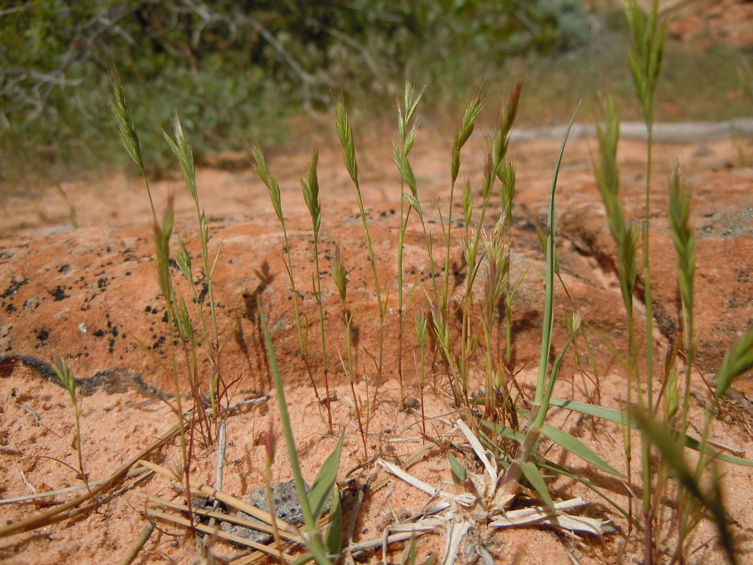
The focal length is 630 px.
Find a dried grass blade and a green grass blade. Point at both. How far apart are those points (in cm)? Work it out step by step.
Dried grass blade: at (215, 515), depth: about 18.7 cm
Green grass blade: at (550, 278), depth: about 18.4 cm
Gap across the image: about 12.1 cm
Depth gap = 18.7 - 18.4 = 0.3 cm
Distance = sqrt(gap across the image^2 + depth gap^2) = sqrt(12.1^2 + 0.3^2) = 12.1 cm
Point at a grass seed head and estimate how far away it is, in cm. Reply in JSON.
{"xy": [346, 136], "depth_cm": 19.8}
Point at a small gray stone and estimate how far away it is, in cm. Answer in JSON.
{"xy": [281, 508], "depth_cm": 18.7}
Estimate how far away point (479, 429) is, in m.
0.203
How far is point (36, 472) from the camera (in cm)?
20.2
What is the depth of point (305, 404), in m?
0.230
